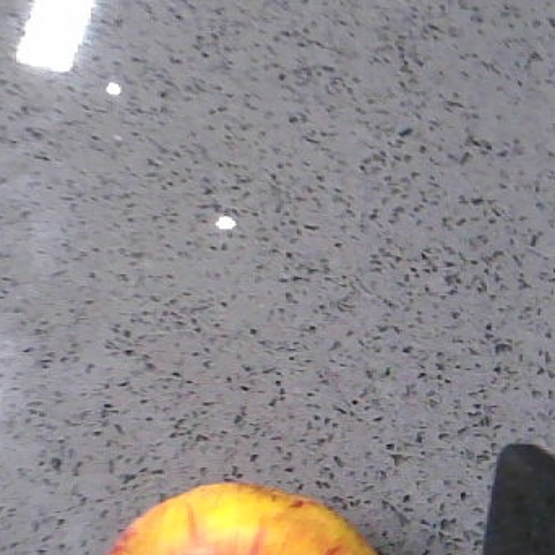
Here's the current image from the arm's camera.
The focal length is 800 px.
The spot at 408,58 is 0.000 meters above the work surface.
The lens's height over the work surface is 0.226 meters.
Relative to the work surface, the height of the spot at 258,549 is 0.062 meters.
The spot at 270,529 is 0.062 meters above the work surface.
